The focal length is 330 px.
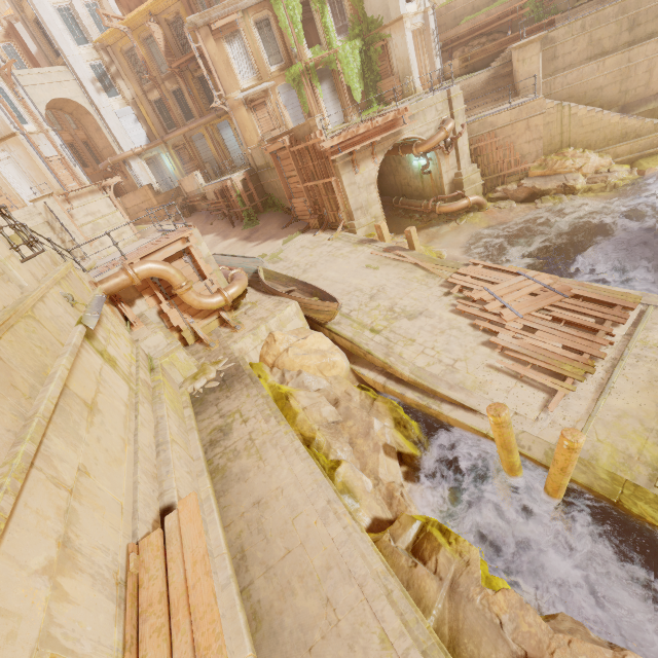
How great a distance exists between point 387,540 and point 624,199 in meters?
19.1

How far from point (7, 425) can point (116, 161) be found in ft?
120

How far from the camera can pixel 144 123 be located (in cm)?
3159

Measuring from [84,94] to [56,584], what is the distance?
39.4 m

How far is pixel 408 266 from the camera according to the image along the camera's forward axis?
1418 cm

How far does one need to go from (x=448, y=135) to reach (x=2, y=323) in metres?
19.0

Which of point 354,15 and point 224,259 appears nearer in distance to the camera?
point 224,259

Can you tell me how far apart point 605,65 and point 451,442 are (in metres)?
22.0

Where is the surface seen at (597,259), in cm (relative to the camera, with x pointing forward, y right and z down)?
(1341, 1096, -283)

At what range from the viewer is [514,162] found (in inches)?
731

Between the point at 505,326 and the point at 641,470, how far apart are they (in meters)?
4.65

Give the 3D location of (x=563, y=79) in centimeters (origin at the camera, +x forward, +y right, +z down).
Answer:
(1803, 1288, -1366)

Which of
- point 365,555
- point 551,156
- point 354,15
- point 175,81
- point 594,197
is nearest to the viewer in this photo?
point 365,555

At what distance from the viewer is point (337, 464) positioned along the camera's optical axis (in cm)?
748

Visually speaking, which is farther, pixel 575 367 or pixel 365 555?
pixel 575 367

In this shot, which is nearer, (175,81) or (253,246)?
(253,246)

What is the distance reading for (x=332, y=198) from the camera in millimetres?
17578

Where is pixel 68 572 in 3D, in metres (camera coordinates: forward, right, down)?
(2.68, -2.12, 1.98)

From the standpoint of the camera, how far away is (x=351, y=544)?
14.7 ft

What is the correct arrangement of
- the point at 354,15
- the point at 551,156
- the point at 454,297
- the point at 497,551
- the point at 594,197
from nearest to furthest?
the point at 497,551
the point at 454,297
the point at 594,197
the point at 551,156
the point at 354,15

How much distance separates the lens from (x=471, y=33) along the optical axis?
24203 mm

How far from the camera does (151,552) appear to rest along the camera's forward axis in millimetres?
3373

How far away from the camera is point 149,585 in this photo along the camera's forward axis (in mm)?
3094
